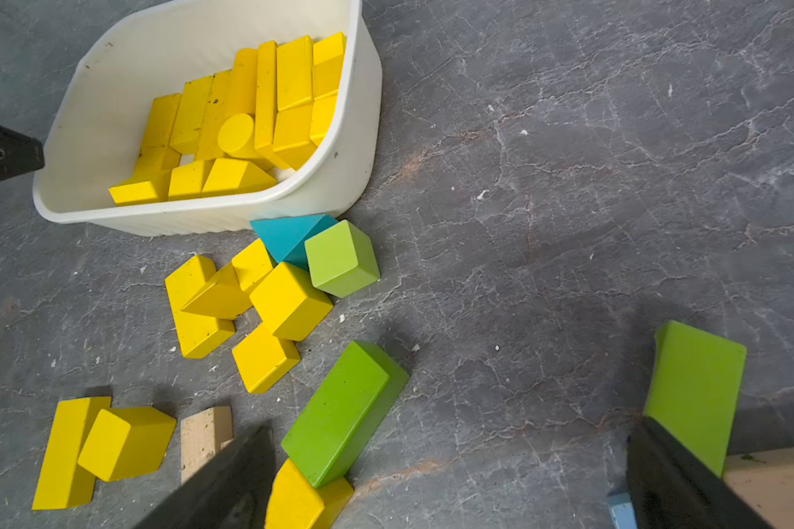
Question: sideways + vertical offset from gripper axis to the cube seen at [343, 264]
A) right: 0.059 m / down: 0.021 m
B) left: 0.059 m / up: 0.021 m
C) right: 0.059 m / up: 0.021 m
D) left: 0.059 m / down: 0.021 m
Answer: D

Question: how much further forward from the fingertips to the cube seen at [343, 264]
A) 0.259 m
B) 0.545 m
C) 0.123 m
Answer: C

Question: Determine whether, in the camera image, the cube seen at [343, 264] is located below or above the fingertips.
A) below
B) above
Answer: B

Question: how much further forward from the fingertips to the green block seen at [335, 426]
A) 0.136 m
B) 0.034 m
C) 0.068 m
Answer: C

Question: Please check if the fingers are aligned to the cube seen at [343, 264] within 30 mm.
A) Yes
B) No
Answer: B

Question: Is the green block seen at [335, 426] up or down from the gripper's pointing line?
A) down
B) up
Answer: A

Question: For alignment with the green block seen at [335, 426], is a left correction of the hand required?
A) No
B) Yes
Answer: B

